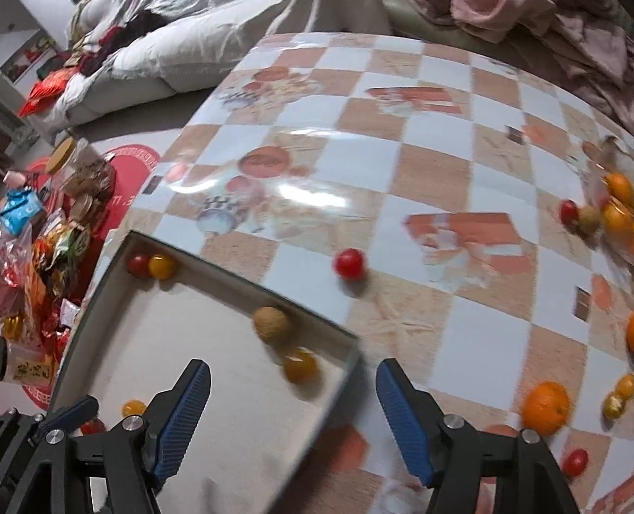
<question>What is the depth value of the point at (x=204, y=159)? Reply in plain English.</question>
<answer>Looks like 277 millimetres.</answer>
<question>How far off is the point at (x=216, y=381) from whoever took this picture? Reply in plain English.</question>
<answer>It's 177 millimetres away.</answer>
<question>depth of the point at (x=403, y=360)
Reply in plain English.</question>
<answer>169 millimetres from the camera.</answer>
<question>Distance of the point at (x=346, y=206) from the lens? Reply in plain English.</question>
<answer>I'd say 222 millimetres.</answer>
